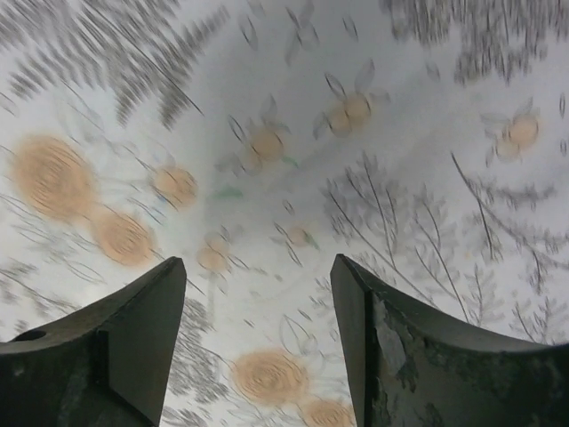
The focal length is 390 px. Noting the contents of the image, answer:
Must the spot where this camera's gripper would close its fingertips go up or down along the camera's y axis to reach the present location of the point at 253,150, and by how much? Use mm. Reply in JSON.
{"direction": "up", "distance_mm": 45}

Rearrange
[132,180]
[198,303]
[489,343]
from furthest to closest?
1. [198,303]
2. [132,180]
3. [489,343]

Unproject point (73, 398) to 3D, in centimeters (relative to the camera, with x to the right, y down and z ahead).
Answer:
(-3.5, 3.1, 6.0)

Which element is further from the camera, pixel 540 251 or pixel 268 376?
pixel 268 376

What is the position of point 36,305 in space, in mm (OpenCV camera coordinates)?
(-133, 49, 196)

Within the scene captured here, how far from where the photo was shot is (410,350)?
0.240 ft

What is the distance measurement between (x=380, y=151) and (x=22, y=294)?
19.3cm

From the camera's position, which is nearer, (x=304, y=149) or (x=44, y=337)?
(x=44, y=337)

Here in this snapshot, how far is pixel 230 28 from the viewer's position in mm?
136

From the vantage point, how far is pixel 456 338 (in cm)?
7.2

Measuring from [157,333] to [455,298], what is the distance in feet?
0.43

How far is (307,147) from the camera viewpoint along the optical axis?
0.15 metres

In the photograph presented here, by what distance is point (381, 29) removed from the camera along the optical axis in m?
0.13

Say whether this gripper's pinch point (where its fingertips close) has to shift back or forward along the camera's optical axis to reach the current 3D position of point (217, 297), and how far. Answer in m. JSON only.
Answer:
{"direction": "forward", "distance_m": 0.036}

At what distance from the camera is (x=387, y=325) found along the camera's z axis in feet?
0.28

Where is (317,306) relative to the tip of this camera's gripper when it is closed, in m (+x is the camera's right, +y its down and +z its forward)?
(0.026, 0.024, 0.035)

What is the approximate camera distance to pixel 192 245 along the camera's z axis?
174mm

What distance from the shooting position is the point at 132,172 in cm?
16.1

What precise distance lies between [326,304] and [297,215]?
4.8 cm

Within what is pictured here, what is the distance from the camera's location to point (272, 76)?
5.60 inches

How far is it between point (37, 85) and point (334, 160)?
123 millimetres

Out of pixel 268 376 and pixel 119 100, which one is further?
pixel 268 376

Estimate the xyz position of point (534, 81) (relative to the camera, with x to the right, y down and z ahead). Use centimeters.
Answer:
(8.6, -4.6, 13.8)

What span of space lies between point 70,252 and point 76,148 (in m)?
0.05

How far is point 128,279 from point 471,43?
0.17 m

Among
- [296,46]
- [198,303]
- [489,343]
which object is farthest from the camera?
[198,303]

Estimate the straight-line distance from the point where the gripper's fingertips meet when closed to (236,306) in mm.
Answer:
47
